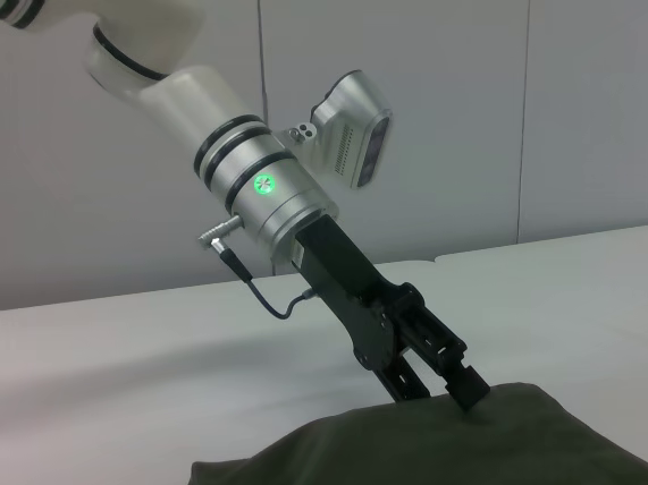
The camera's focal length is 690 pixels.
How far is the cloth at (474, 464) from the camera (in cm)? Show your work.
Real size ≈ 26.2 cm
Opposite edges: (195, 464), (646, 464)
Size in the image = 646 - 195 = 451 px
Distance = focal length · real size / size in the image = 690 · 26.2 / 451 = 40.1 cm
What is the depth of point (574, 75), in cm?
103.4
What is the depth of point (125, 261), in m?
0.849
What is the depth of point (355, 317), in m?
0.447
